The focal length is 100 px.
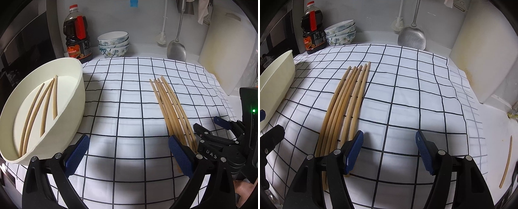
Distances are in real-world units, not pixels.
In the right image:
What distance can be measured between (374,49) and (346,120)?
0.218 metres

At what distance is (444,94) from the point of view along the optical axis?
0.181 meters

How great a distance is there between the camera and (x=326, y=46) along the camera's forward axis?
30.6 cm

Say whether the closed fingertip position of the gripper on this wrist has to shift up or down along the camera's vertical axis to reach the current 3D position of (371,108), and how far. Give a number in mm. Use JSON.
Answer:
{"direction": "up", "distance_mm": 38}

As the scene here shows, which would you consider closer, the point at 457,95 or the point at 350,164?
the point at 350,164

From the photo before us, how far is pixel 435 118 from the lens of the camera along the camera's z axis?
0.150 m

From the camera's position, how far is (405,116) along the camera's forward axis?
149mm

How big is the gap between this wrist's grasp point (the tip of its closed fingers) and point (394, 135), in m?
0.007

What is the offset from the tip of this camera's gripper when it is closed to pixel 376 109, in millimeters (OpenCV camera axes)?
(-22, -37, 22)

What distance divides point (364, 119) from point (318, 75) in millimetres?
178

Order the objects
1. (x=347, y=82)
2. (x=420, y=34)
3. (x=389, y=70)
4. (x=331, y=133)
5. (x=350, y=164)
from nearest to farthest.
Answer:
(x=350, y=164) < (x=331, y=133) < (x=347, y=82) < (x=389, y=70) < (x=420, y=34)

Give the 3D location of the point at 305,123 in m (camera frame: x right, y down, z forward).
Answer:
(-0.143, 0.022, 0.122)

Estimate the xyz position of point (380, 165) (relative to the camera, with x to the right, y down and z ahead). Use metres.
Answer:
(-0.011, 0.068, 0.107)

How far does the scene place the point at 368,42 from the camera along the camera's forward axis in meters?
0.325

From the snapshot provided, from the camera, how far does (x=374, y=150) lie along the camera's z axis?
11.7 cm

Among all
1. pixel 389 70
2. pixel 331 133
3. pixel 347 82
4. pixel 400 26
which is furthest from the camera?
pixel 400 26

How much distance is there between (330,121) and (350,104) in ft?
0.140

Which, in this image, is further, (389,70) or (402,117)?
(389,70)

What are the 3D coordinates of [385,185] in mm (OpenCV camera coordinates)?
(-5, 89, 93)

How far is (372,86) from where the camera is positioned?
0.582 ft

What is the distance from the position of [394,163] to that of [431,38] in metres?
0.447

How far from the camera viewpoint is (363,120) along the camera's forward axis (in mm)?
139

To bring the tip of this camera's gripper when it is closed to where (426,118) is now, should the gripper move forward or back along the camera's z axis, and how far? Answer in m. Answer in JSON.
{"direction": "forward", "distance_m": 0.020}

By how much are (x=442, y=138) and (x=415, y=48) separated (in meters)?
0.249

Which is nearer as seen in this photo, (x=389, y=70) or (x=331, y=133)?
(x=331, y=133)

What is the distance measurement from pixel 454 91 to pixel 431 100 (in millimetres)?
82

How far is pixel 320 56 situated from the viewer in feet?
0.770
